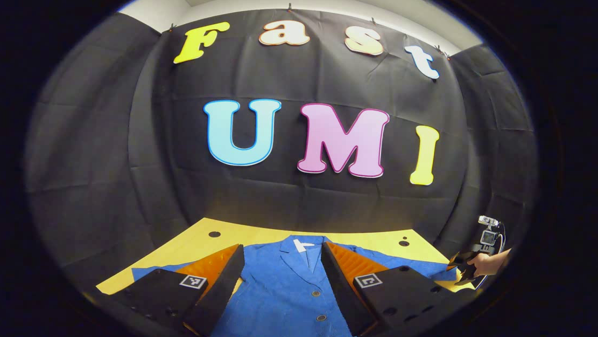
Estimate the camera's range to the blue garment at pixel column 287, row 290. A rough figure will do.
Around 338 mm.
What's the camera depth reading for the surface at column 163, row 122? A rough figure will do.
Around 633 mm.
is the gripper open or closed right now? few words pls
Open, fingers spread apart
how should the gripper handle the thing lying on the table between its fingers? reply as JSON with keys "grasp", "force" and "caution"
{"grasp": "pinch a single edge or sleeve of the fabric", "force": "light but firm enough not to slip", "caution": "avoid pulling on the buttons and lift slowly to limit wrinkles"}
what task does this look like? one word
Folding
